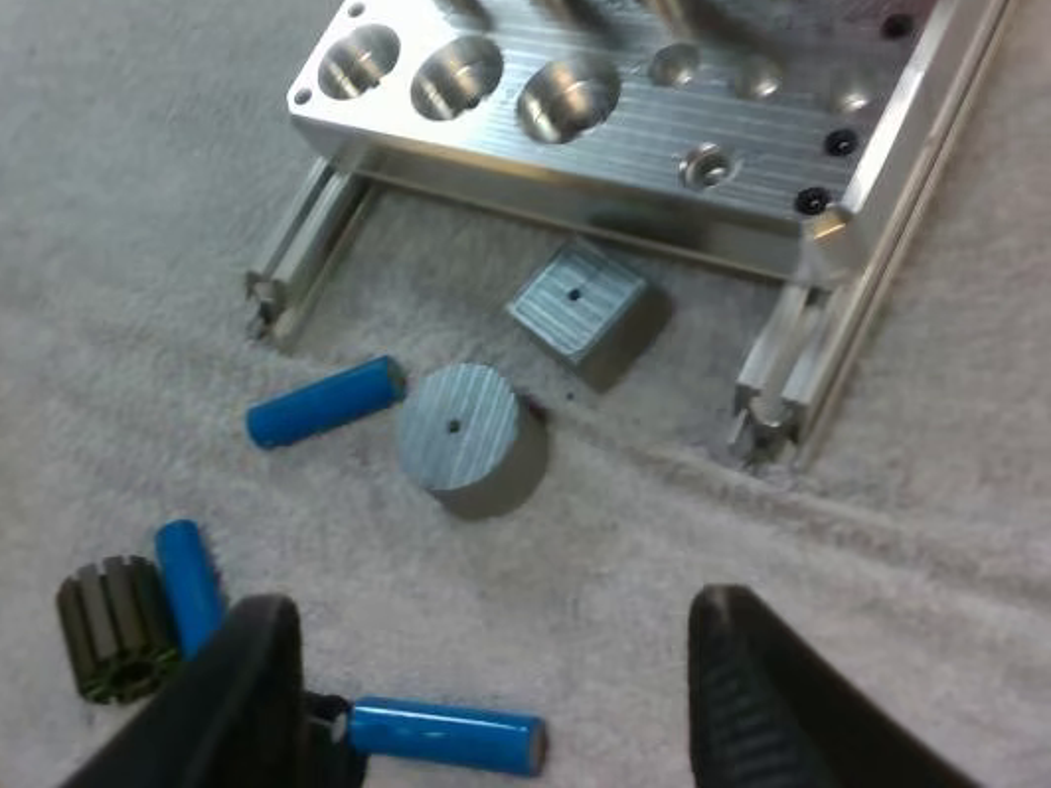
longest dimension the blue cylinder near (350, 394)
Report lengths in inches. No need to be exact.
Approximately 3 inches.
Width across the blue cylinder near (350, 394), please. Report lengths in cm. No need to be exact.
Approximately 2 centimeters.
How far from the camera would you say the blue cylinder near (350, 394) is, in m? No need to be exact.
Approximately 0.47 meters.
